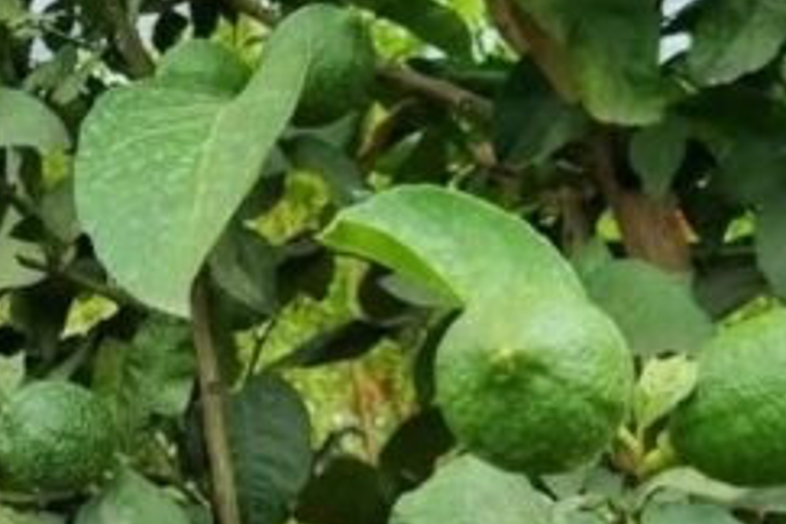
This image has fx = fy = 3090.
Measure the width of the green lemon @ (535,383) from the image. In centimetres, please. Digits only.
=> 5.3
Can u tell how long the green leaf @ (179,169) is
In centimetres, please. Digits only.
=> 9.7
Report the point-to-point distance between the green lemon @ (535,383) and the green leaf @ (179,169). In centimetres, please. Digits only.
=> 18.6
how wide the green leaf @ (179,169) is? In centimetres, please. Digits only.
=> 5.6
